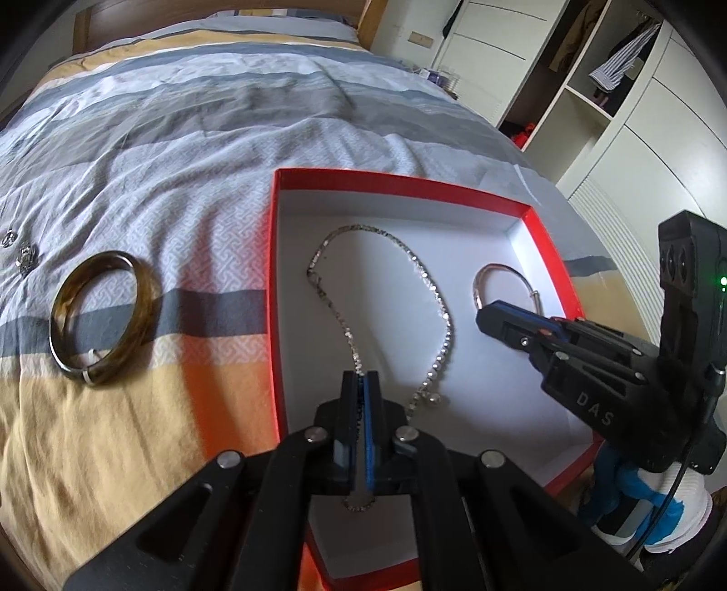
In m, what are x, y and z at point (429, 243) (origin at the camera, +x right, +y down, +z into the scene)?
(0.048, -0.044, 0.187)

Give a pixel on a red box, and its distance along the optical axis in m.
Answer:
[400,182], 0.161 m

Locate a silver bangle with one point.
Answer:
(489, 277)

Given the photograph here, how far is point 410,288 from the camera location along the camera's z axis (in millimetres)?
165

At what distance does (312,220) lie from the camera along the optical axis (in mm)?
166

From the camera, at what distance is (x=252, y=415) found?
0.105m

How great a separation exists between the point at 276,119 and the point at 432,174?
165mm

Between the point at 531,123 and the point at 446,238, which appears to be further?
the point at 531,123

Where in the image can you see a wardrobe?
(614, 91)

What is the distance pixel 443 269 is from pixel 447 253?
17mm

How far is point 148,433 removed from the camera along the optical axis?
8.1 cm

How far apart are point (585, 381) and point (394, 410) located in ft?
0.265

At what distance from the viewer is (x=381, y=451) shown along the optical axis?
0.072 meters

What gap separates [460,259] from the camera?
190 mm

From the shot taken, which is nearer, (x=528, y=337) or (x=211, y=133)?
(x=528, y=337)

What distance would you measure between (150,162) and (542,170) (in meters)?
1.644

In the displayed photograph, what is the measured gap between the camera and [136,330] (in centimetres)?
9.9

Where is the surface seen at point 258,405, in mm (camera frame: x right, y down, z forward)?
(-43, 42, 108)

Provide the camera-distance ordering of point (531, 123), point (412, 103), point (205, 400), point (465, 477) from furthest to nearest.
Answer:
point (531, 123) > point (412, 103) > point (205, 400) > point (465, 477)

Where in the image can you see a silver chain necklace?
[436, 291]

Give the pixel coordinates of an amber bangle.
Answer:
(102, 318)

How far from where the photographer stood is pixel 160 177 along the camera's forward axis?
0.508 feet
